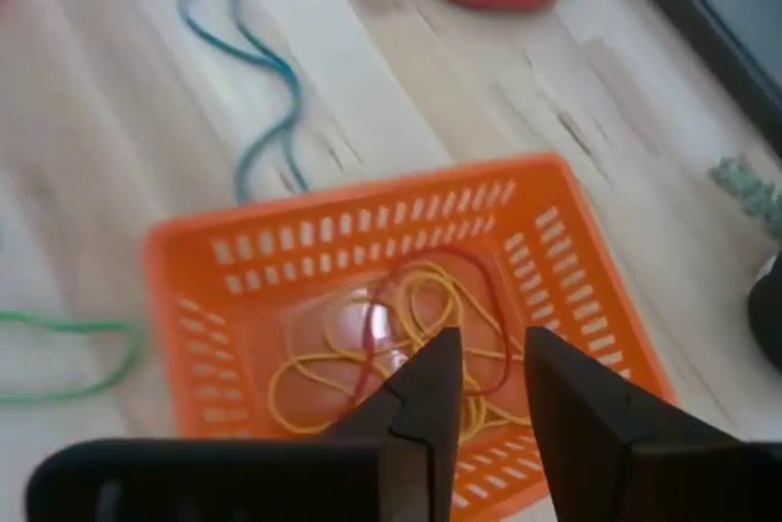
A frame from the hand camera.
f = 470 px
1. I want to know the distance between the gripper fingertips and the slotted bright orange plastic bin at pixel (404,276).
0.110 metres
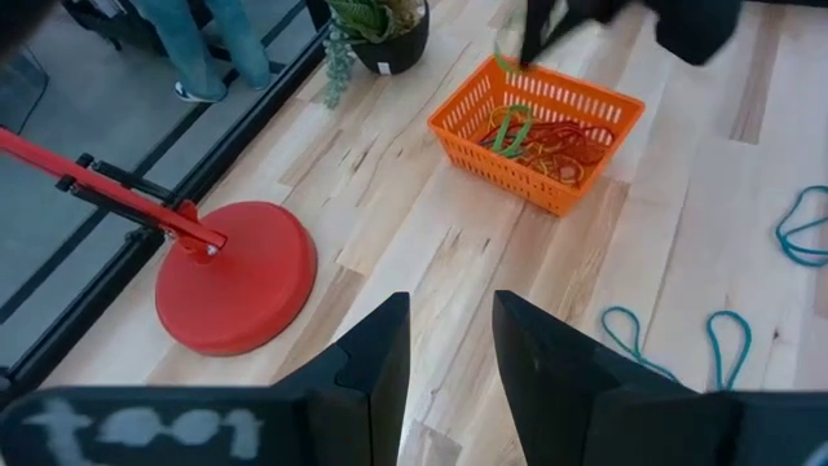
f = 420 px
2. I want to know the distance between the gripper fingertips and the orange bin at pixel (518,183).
0.271 metres
